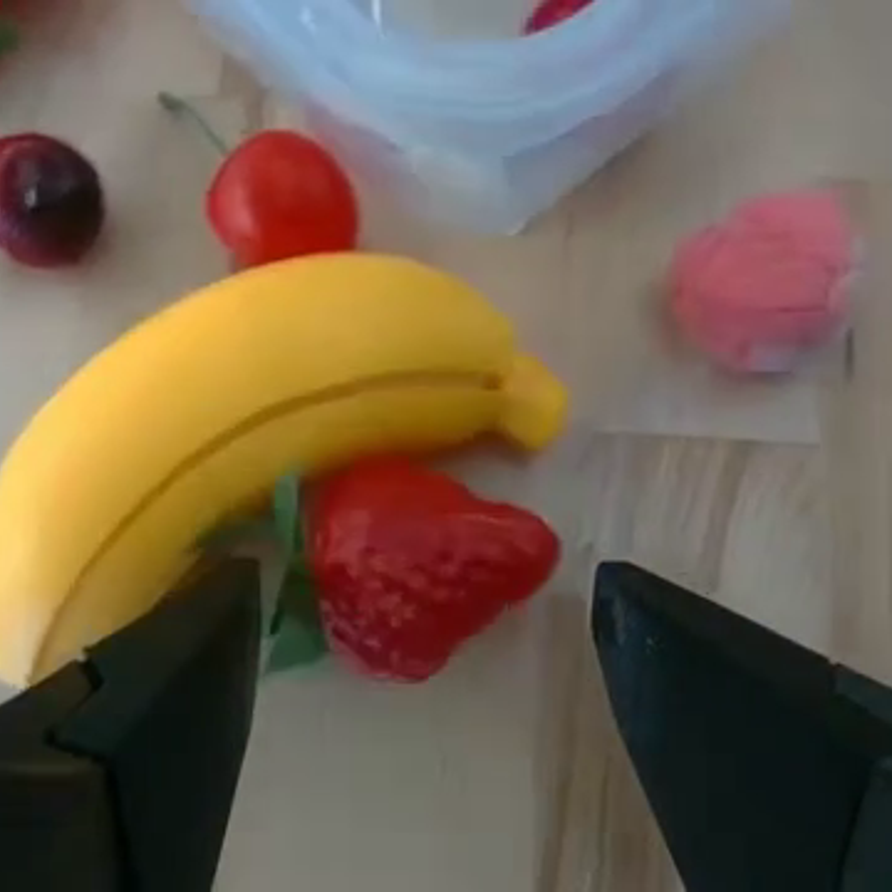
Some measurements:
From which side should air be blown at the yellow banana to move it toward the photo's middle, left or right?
Left
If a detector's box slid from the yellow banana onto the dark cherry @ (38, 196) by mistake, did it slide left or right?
Left
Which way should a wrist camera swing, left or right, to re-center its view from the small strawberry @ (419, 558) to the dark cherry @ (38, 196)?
Left
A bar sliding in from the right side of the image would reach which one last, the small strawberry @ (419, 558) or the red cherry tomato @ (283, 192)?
The red cherry tomato
